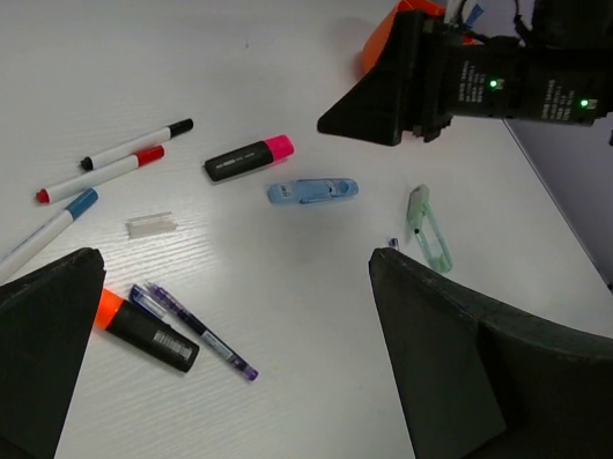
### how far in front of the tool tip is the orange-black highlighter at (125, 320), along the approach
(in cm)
around 6.7cm

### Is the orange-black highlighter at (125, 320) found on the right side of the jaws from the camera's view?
no

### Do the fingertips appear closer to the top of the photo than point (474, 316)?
yes

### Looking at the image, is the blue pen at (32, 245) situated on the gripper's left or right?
left

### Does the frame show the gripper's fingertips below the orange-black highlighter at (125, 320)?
no

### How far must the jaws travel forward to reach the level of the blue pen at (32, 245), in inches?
around 4.4in

